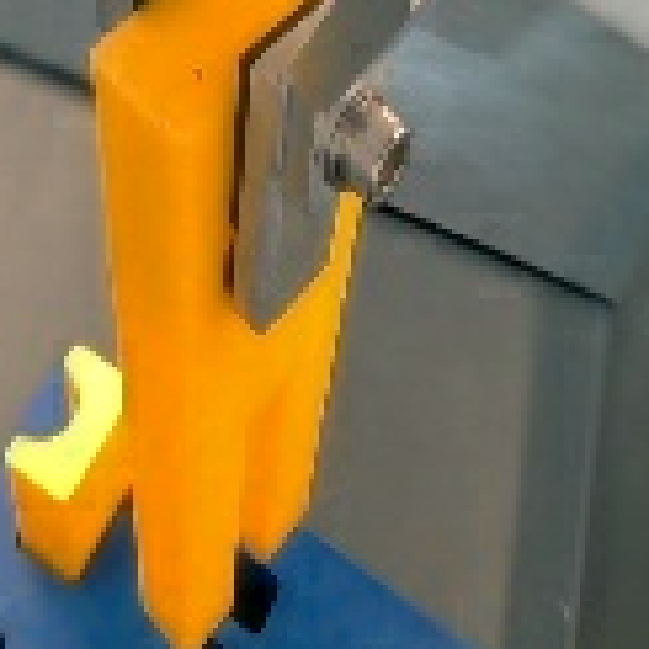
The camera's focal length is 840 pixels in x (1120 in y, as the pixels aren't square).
[request] Depth estimate for point <401, 534>, please. Report lengths in centimetres. Just the number.
[reply] 42.6
[request] What distance separates point <433, 103> from the camera in centimetres? Just the number.
[reply] 52.2
[request] Length of the straight line joining point <66, 492> and point <39, 417> in centimetres? Just the number.
[reply] 7.9
[request] Which of these two is further from the camera: point <45, 39>, point <327, 598>?
[reply] point <45, 39>
